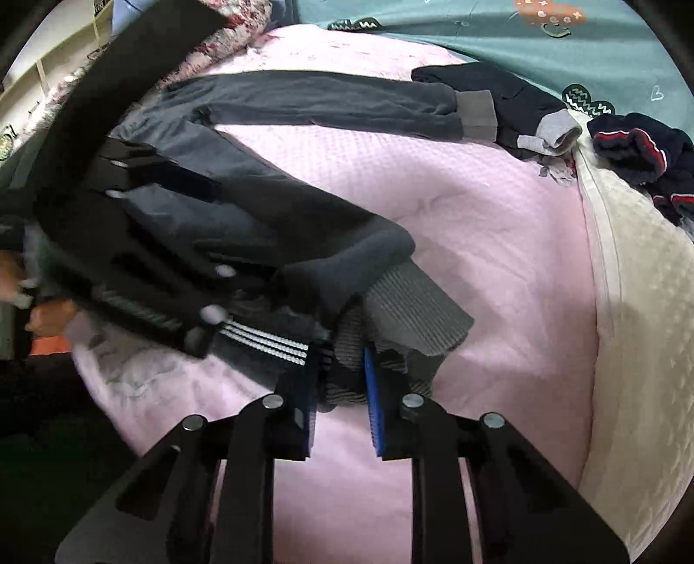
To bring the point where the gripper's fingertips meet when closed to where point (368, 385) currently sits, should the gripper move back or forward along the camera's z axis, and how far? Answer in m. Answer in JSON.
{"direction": "back", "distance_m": 0.037}

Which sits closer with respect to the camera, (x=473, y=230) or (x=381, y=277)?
(x=381, y=277)

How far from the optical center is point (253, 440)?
0.191 ft

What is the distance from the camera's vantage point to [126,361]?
0.400 ft

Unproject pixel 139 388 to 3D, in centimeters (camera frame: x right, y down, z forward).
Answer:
(-12.1, 6.2, 11.4)

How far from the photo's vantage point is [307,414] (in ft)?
0.24

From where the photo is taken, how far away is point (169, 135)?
0.25 metres

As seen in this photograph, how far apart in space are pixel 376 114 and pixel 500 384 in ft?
0.98

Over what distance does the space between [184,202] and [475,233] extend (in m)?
0.25

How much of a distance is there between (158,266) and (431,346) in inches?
4.27

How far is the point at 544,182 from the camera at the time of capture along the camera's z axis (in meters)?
0.26

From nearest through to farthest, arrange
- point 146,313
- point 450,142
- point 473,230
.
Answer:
1. point 146,313
2. point 473,230
3. point 450,142

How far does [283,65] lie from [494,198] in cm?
48.8

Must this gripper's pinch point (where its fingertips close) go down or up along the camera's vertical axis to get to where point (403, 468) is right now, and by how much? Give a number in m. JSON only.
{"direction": "down", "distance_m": 0.057}

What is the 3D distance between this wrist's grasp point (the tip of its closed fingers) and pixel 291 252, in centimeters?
7.4

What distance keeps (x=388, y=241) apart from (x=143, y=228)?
0.342 ft

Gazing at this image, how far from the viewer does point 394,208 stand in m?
0.21

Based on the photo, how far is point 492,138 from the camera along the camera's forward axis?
258mm

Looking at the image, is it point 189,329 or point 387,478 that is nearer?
point 189,329

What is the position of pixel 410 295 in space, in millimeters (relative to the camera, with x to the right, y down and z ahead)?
(29, 5, 114)

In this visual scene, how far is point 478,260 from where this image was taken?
0.19 metres

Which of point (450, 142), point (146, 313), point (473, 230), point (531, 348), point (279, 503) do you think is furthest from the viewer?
point (450, 142)

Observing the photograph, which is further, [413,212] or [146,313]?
[413,212]

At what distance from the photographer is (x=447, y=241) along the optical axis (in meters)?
0.20

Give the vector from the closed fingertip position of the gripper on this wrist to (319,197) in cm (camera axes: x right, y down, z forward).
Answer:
(-1.8, -9.3, 4.2)

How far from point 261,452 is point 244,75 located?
52.9 centimetres

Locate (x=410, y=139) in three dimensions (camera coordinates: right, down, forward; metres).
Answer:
(0.076, -0.165, 0.269)
